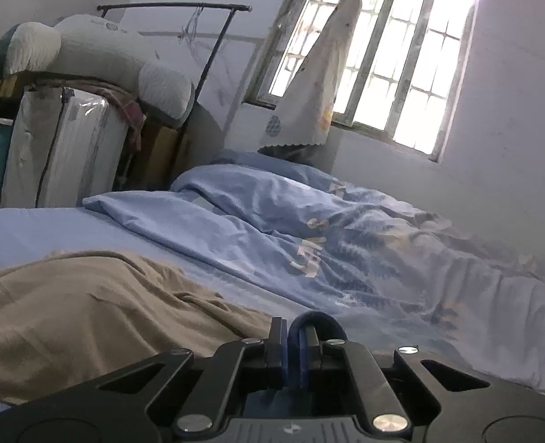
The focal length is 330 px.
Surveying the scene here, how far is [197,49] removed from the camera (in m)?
1.570

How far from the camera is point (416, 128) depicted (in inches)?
54.89

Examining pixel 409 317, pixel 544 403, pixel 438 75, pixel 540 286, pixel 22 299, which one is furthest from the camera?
pixel 438 75

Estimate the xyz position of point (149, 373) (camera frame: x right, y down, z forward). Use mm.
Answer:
(-32, 38, 76)

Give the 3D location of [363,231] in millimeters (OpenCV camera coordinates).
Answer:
(252, 28, 907)

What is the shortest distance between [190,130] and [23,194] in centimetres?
88.0

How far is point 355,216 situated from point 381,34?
41.34 inches

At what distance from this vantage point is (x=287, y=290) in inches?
25.37

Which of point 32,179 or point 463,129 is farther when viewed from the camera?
point 463,129

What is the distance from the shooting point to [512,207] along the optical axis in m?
1.159

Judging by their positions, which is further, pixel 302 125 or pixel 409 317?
pixel 302 125

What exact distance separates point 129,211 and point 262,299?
0.405 m

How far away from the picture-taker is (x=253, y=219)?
3.188 feet

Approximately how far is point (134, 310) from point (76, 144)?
35.39 inches

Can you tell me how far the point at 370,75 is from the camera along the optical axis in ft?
4.686

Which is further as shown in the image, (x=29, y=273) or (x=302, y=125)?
(x=302, y=125)

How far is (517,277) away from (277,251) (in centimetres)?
76.7

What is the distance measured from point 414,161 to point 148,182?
1.113 m

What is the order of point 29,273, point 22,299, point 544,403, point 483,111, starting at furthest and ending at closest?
point 483,111, point 29,273, point 22,299, point 544,403

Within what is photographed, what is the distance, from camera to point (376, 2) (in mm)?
1382

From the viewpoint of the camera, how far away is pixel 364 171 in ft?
4.465

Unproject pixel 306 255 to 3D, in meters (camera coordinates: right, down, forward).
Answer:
(0.083, 0.082, 0.810)

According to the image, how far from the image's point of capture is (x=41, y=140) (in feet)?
2.840
